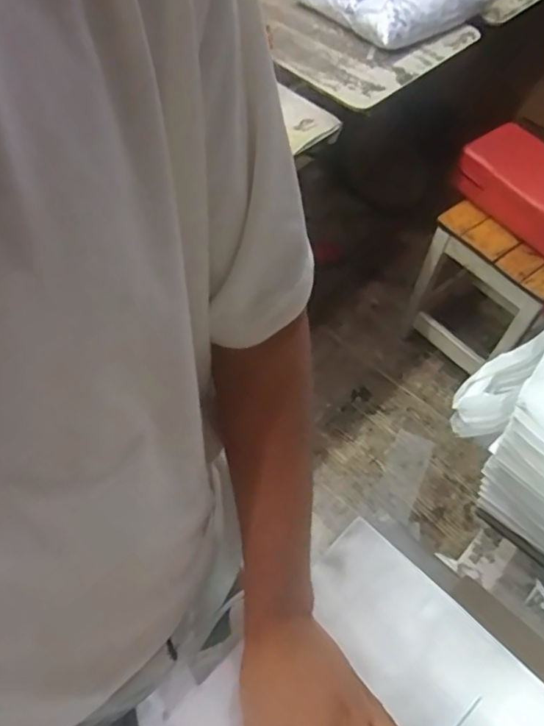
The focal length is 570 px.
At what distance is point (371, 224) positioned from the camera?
75.19 inches

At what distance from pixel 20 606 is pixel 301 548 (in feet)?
0.694

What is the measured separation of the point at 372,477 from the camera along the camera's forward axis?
1451 millimetres

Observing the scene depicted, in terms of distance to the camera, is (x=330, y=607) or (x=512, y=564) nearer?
(x=330, y=607)

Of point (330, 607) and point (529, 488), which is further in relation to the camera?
point (529, 488)

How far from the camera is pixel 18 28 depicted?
18.2cm

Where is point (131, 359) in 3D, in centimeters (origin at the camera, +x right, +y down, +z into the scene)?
(-6.5, -0.2, 26.5)

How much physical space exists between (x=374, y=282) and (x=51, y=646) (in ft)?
5.328

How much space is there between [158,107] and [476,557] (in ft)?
1.944

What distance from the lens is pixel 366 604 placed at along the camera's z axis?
476mm

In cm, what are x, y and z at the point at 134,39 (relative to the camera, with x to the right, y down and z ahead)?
(-5.0, -11.8, 20.7)

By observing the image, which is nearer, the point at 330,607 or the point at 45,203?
the point at 45,203

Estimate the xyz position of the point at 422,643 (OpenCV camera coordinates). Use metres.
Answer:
(0.119, 0.222, 0.458)

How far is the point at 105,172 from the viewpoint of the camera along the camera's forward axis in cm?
21.7

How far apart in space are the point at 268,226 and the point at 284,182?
1.03 inches

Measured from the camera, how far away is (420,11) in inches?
42.97

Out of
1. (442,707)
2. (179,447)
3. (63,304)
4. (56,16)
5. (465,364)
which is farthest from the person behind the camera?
(465,364)

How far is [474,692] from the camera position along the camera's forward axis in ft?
1.447

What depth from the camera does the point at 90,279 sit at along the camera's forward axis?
228mm

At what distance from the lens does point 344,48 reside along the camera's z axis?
113.7 centimetres

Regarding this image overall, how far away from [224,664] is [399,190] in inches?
71.67

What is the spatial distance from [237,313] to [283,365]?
0.066 meters

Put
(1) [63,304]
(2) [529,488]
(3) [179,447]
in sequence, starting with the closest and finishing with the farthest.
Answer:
(1) [63,304] < (3) [179,447] < (2) [529,488]
